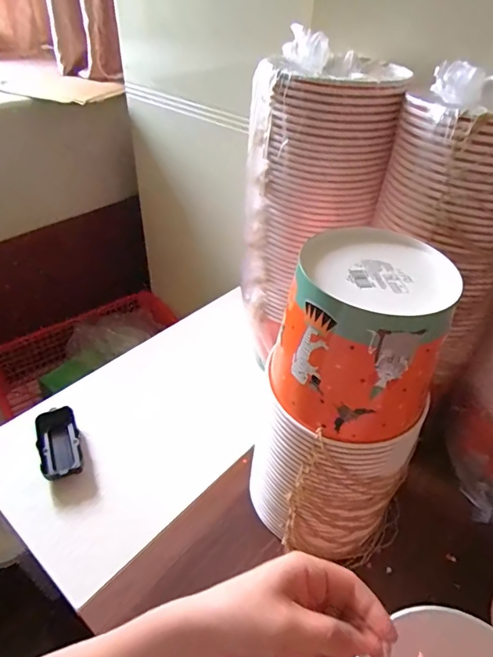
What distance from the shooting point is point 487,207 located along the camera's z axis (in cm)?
42.1

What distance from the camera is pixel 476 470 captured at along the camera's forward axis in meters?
0.57

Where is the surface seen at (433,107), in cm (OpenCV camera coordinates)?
(17.1, -20.2, 40.6)

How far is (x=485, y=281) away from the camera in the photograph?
46.7cm

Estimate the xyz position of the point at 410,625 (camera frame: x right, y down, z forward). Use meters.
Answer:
(0.157, 0.285, 0.425)

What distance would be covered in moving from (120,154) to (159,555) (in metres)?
1.10

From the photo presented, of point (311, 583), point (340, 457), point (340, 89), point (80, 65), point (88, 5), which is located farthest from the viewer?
point (80, 65)

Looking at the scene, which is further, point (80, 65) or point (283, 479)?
point (80, 65)

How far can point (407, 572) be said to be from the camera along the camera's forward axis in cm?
51.2

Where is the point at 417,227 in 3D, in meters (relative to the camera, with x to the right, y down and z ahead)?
(0.177, -0.105, 0.458)

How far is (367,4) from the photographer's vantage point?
64.0 centimetres

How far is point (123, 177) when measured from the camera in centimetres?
136.4

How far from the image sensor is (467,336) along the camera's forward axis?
509 millimetres

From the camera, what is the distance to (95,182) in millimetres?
1310

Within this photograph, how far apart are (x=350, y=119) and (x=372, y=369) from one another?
0.28 metres

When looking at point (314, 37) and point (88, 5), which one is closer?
point (314, 37)

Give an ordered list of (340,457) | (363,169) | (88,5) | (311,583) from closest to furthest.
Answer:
(311,583) < (340,457) < (363,169) < (88,5)

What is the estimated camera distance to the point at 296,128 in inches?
19.03

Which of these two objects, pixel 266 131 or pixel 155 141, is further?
pixel 155 141

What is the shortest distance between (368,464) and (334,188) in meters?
0.31

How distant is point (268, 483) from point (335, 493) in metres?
0.09

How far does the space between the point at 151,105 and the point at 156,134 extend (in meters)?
0.08

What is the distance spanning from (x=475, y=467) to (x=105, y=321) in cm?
94.7
